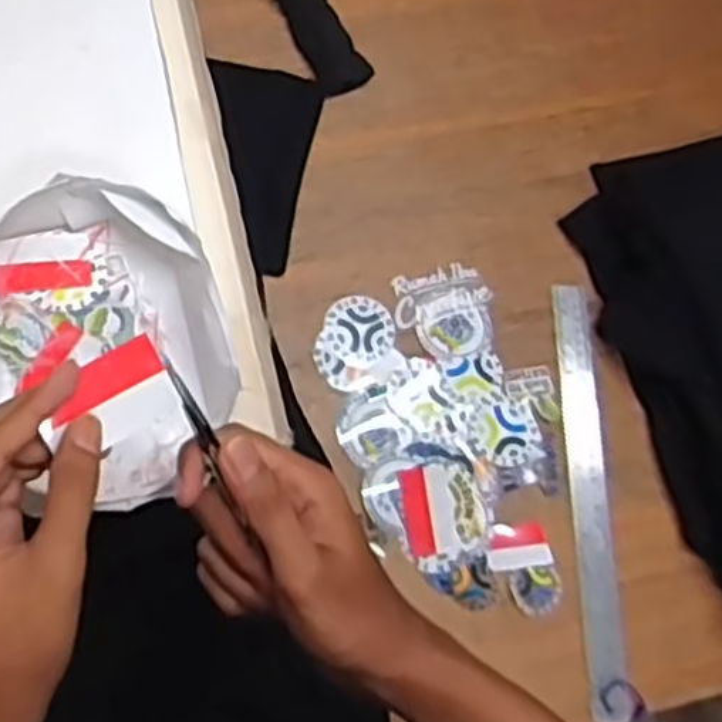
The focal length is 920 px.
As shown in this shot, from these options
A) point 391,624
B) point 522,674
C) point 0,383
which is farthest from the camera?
point 522,674

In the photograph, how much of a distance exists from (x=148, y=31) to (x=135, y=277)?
0.184 meters

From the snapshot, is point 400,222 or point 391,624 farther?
point 400,222

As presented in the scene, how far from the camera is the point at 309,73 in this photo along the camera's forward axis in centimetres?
82.3

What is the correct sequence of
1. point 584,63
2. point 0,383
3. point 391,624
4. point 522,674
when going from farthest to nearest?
1. point 584,63
2. point 522,674
3. point 0,383
4. point 391,624

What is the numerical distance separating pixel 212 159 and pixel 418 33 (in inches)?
12.93

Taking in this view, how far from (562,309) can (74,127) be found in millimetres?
447

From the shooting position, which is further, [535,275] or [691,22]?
[691,22]

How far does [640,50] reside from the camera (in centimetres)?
90.2

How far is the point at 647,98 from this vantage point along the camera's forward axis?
900 mm

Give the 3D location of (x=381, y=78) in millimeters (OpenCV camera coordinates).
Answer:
(20, -265, 843)

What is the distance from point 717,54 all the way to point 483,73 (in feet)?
0.788

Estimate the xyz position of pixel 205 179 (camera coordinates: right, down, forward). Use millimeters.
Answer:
(-106, -125, 615)

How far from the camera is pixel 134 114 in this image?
605mm

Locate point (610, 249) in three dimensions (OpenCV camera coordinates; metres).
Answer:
(0.207, -0.102, 0.830)

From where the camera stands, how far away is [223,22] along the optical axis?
2.692 feet

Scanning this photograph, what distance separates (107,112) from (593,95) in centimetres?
48.2

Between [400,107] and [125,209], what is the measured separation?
37.5cm

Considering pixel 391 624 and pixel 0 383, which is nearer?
pixel 391 624

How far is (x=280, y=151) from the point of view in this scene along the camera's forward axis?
0.807m

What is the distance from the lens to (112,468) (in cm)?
56.5

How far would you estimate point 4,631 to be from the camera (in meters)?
0.363

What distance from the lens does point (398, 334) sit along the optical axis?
0.802 metres
